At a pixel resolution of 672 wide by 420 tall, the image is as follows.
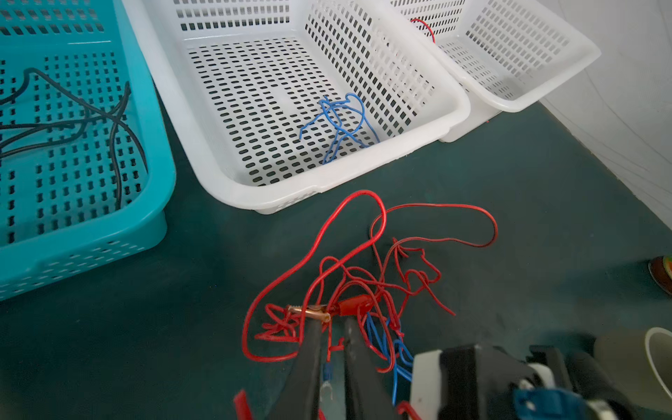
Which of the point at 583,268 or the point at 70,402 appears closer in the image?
the point at 70,402

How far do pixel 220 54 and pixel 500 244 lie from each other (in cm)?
44.7

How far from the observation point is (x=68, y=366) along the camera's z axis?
16.8cm

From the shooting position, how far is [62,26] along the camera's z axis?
0.908 ft

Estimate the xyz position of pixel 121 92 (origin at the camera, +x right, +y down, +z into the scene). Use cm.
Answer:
(-24.7, -12.0, 27.7)

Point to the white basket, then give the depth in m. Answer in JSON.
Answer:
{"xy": [450, 105], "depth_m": 0.244}

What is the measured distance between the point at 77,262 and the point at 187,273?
0.230 feet

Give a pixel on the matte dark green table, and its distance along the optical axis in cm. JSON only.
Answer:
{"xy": [109, 327], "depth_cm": 18.3}

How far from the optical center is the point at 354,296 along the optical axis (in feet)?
0.76

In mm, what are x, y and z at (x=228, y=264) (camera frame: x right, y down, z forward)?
(-97, 55, 221)

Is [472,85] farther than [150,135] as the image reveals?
Yes

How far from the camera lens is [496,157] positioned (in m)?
0.37

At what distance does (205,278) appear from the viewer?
212 millimetres

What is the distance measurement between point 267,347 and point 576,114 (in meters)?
0.69

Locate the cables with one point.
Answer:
(363, 287)

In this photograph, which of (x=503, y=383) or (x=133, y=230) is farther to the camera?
(x=133, y=230)

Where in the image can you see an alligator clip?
(312,313)

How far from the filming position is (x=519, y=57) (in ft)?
1.50

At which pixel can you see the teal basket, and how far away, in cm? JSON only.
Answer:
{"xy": [156, 152], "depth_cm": 13.9}

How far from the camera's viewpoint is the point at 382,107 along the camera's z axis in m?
0.32

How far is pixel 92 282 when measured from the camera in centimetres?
19.3

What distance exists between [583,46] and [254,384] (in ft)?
2.13
